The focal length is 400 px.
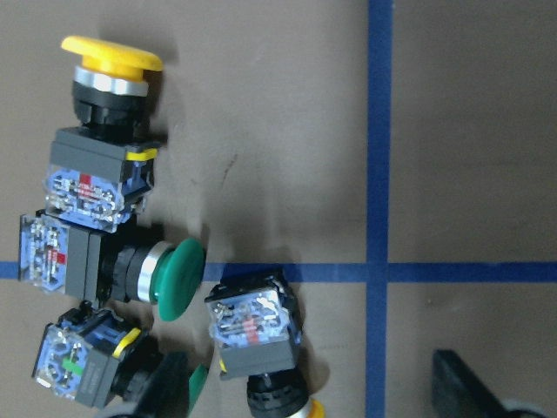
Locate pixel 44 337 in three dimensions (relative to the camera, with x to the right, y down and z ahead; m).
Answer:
(-0.114, 0.062, 0.192)

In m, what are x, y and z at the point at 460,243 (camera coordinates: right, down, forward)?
(0.082, 0.016, 0.186)

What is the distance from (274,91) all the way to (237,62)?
0.02m

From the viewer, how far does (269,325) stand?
0.579ft

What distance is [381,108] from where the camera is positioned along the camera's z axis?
0.18 m

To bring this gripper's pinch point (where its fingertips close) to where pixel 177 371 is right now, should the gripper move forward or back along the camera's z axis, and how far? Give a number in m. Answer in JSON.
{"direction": "back", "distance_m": 0.031}

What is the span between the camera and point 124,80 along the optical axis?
0.16 metres

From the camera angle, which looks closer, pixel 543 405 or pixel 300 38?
pixel 300 38

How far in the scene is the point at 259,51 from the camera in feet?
0.58

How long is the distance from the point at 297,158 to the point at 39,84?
0.422 feet

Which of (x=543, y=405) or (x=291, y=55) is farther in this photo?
(x=543, y=405)

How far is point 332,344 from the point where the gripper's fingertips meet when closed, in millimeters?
48

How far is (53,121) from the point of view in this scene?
196 millimetres

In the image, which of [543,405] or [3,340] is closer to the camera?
[543,405]

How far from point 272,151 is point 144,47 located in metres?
0.07

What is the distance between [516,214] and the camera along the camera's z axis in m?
0.18

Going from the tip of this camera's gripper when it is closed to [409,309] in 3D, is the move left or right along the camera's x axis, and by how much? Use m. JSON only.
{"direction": "right", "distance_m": 0.050}

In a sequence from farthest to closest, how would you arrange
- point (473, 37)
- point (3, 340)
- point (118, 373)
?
point (3, 340) > point (118, 373) > point (473, 37)

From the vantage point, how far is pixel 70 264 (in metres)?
0.18

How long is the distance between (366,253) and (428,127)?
0.06m

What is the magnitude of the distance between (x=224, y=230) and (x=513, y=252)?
0.443ft

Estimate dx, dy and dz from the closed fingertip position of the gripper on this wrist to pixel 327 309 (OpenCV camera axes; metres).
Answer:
(0.011, -0.008, 0.041)

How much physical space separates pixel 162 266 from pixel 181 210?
0.110 feet

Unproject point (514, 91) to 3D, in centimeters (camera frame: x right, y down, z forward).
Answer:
(9.8, -4.9, 16.9)

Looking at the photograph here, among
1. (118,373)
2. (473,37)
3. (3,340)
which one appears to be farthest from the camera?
(3,340)

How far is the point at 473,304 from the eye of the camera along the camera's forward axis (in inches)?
7.54

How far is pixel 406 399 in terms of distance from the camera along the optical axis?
0.678ft
